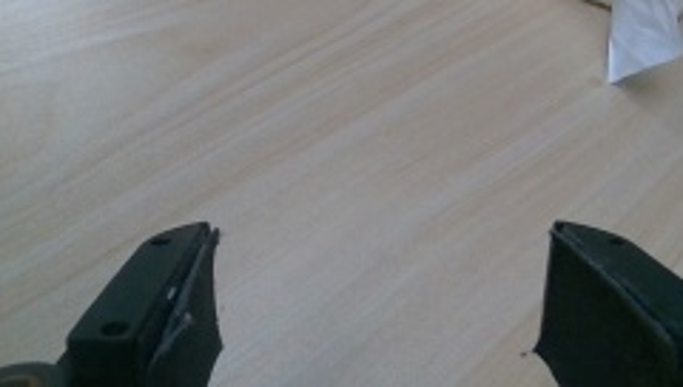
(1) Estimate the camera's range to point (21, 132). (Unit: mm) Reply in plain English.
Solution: From the viewpoint of this photo, point (21, 132) is 179 millimeters away.
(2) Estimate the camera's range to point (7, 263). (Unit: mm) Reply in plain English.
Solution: From the viewpoint of this photo, point (7, 263) is 154 millimeters away.
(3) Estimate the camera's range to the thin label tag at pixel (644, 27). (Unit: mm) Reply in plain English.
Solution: From the viewpoint of this photo, the thin label tag at pixel (644, 27) is 263 millimeters away.
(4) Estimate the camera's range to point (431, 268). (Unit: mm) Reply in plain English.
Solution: From the viewpoint of this photo, point (431, 268) is 180 millimeters away.
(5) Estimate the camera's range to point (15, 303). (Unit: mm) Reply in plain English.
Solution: From the viewpoint of this photo, point (15, 303) is 149 millimeters away.
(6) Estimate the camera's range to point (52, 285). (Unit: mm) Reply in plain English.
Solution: From the viewpoint of this photo, point (52, 285) is 153 millimeters away.
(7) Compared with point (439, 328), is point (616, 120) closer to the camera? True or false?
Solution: false
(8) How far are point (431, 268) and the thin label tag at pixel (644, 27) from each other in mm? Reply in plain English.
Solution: The estimated distance from the thin label tag at pixel (644, 27) to point (431, 268) is 158 millimeters.
